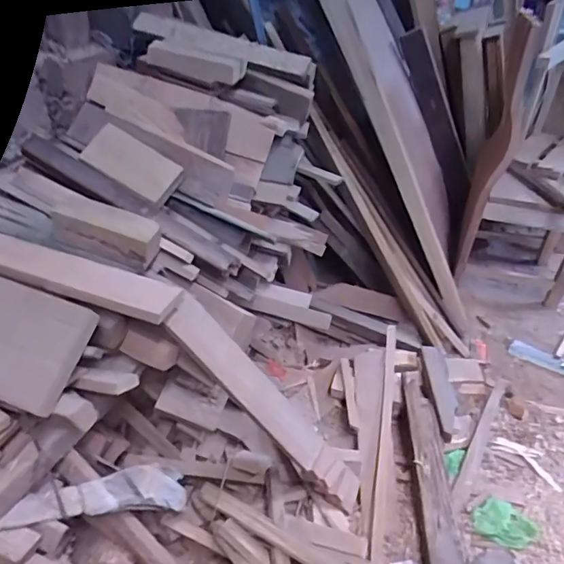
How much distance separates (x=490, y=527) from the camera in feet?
3.948

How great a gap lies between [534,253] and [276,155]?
72.11 inches

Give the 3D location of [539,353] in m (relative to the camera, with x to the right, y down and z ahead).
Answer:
(1.035, 0.285, 1.944)

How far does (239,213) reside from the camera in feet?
3.918

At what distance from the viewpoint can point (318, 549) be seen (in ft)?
3.309

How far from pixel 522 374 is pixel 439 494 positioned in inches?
31.18

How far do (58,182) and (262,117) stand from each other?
50.7 cm

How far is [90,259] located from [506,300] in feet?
6.118

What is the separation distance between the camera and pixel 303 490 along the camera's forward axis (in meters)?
1.237

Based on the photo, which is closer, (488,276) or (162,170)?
(162,170)

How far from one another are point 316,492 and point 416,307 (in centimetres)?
84.3

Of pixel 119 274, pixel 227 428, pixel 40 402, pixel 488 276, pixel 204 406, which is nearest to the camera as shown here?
pixel 40 402

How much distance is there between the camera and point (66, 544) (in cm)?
100.0

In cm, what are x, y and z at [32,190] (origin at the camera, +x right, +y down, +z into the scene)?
(-54.5, -20.0, 106.0)

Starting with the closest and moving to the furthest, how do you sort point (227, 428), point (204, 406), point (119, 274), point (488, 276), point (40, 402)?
1. point (40, 402)
2. point (119, 274)
3. point (204, 406)
4. point (227, 428)
5. point (488, 276)

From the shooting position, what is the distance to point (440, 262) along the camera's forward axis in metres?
1.743

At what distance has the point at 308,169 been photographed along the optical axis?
1508mm

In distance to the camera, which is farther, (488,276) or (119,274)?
(488,276)

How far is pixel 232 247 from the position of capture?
113.0 cm

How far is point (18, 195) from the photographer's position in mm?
1065

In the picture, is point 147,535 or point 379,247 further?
point 379,247

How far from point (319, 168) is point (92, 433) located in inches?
38.44

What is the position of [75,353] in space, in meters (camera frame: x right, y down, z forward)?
(-0.355, 0.122, 0.834)
